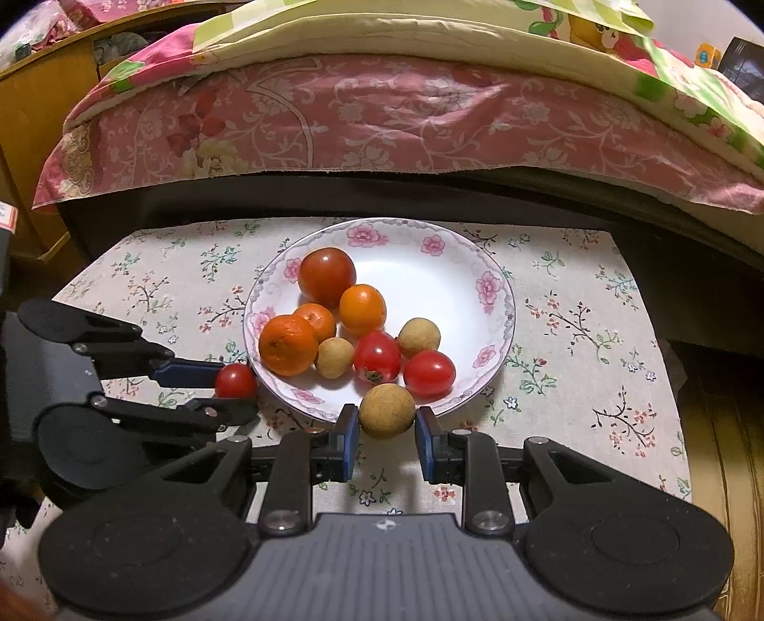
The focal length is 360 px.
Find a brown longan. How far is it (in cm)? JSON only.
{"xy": [387, 410], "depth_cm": 13.9}
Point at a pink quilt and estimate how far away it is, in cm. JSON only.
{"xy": [382, 119], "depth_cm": 26.1}
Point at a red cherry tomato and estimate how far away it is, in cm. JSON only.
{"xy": [234, 380], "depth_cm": 19.3}
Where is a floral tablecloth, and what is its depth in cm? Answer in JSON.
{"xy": [596, 344], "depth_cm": 23.4}
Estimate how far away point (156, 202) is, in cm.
34.4
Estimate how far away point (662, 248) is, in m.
0.287
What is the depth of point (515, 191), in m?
0.288
